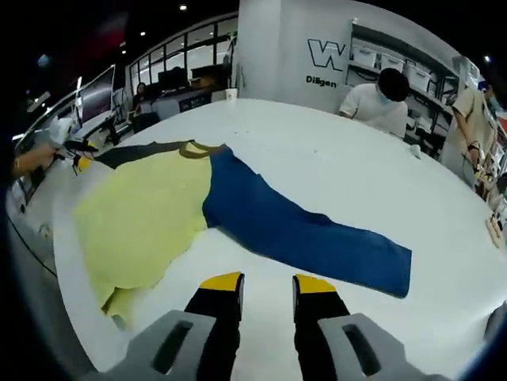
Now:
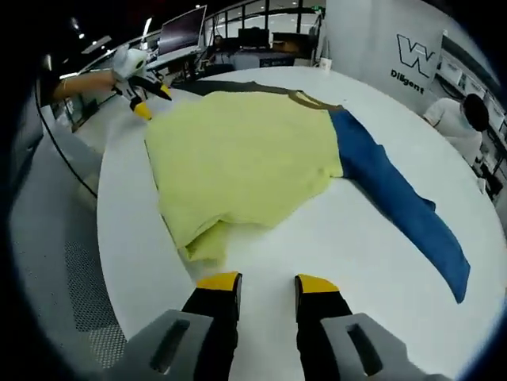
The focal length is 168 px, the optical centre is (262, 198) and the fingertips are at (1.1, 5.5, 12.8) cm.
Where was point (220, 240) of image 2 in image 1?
[124, 301]
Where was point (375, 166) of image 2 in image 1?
[247, 201]
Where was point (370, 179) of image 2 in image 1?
[235, 220]
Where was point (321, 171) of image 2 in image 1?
[186, 228]
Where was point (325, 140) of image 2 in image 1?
[196, 193]
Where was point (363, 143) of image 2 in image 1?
[238, 180]
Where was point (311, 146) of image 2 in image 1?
[184, 204]
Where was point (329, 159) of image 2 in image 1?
[193, 214]
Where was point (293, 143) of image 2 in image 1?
[169, 206]
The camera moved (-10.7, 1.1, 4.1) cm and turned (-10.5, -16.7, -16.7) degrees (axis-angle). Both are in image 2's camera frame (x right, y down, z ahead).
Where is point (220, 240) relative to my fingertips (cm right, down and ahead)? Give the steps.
Same point in image 1: (124, 301)
Lens distortion: too large to triangulate
Depth by eye ≈ 13.5 cm
Right of the camera ≈ -3.5 cm
Down from the camera ≈ 3.6 cm
Offset = (right, down, depth) - fingertips = (-3.5, 3.6, 13.5) - (1.1, 5.5, 12.8) = (-4.6, -1.9, 0.7) cm
Is that point where the fingertips would close? no
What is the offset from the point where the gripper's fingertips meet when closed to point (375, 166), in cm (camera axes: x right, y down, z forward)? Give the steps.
Same point in image 1: (247, 201)
Lens distortion: too large to triangulate
Depth by eye ≈ 19.5 cm
Right of the camera ≈ 16.0 cm
Down from the camera ≈ -4.5 cm
Offset = (right, down, depth) - fingertips = (16.0, -4.5, 19.5) - (1.1, 5.5, 12.8) = (14.9, -10.0, 6.7) cm
Is that point where the fingertips would close? no
